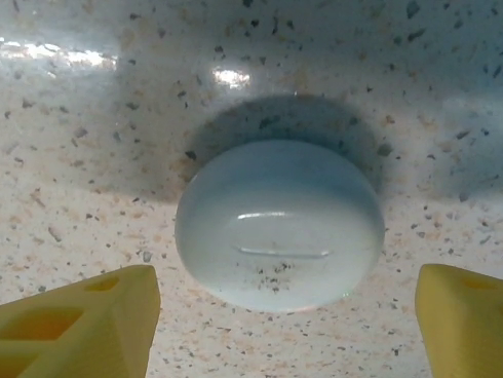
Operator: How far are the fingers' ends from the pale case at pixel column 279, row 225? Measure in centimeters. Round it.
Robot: 2cm.
